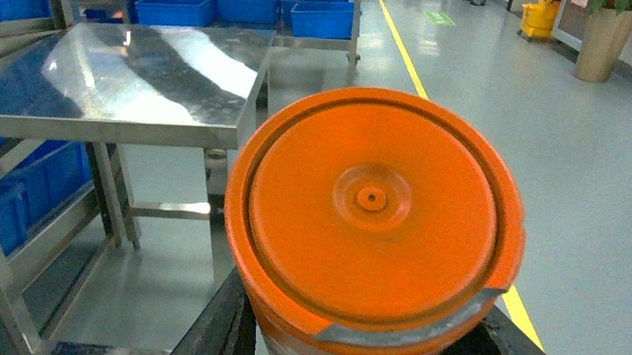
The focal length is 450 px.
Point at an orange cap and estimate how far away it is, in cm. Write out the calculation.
Pixel: (376, 211)
Edge pixels: (227, 214), (520, 205)
Apparent span = √((520 − 227)² + (214 − 205)²) = 293 px
Physical span ≈ 4.4 cm
Depth = focal length × physical span / apparent span = 450 × 4.4 / 293 = 6.8 cm
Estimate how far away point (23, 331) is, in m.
0.964
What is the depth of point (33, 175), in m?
1.224
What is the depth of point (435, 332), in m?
0.061
